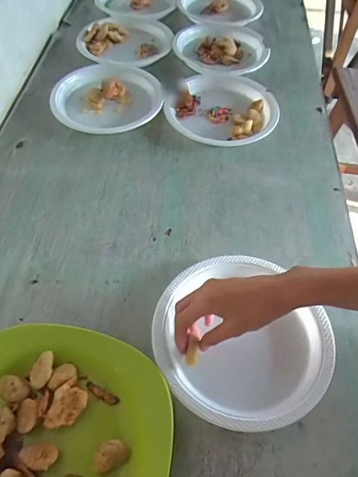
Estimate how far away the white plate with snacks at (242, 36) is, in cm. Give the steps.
Endpoints: (172, 45), (270, 50)
Real span ≈ 21.6 cm
Apparent span = √((270 − 172)² + (50 − 45)²) = 98 px
Focal length ≈ 370 px
Distance = focal length × real span ÷ apparent span = 370 × 21.6 ÷ 98 = 81.6 cm
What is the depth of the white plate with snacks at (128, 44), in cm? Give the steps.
Endpoints: (76, 36), (171, 47)
Real span ≈ 20.9 cm
Apparent span = √((171 − 76)² + (47 − 36)²) = 96 px
Distance = focal length × real span ÷ apparent span = 370 × 20.9 ÷ 96 = 80.6 cm
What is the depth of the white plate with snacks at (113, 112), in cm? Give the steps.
Endpoints: (49, 100), (163, 101)
Real span ≈ 21.4 cm
Apparent span = √((163 − 49)² + (101 − 100)²) = 114 px
Distance = focal length × real span ÷ apparent span = 370 × 21.4 ÷ 114 = 69.5 cm
